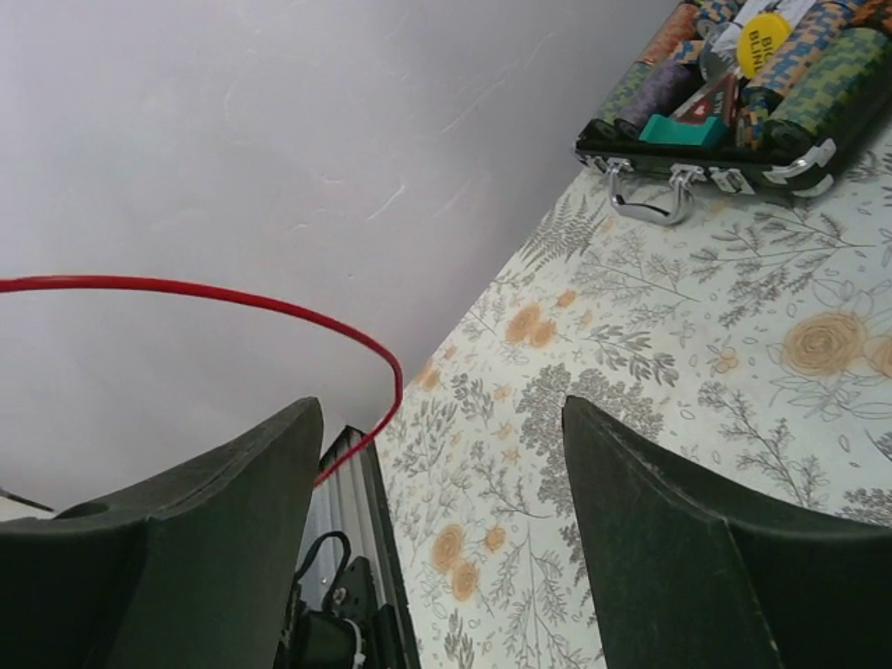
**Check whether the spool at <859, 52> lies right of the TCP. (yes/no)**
Yes

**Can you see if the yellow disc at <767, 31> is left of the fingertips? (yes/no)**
No

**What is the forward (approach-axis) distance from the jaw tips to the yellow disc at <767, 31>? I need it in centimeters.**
36.2 centimeters

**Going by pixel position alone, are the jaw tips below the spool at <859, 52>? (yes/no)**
Yes

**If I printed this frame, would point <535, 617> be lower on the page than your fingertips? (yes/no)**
Yes

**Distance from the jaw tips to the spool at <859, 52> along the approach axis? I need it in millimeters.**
258 millimeters

